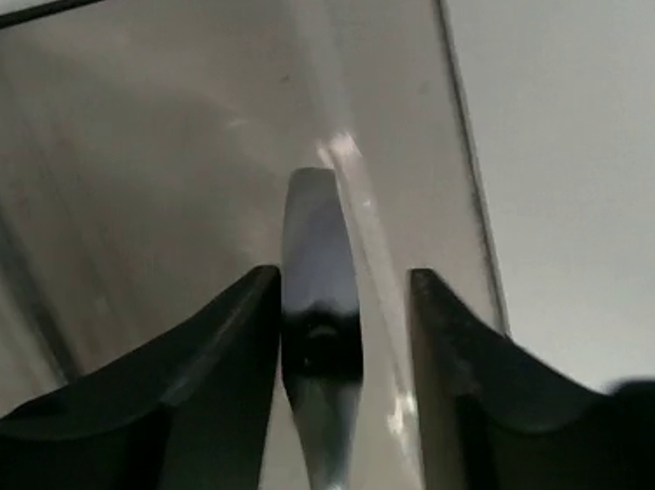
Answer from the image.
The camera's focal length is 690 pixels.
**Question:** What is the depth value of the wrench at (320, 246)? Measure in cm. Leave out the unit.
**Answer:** 12.4

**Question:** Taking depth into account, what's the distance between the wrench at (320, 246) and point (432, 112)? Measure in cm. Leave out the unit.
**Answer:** 9.3

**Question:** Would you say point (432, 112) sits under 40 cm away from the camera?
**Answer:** yes

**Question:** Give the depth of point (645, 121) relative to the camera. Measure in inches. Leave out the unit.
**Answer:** 9.8

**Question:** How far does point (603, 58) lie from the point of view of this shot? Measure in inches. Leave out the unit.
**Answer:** 9.1

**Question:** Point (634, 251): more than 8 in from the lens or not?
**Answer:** yes

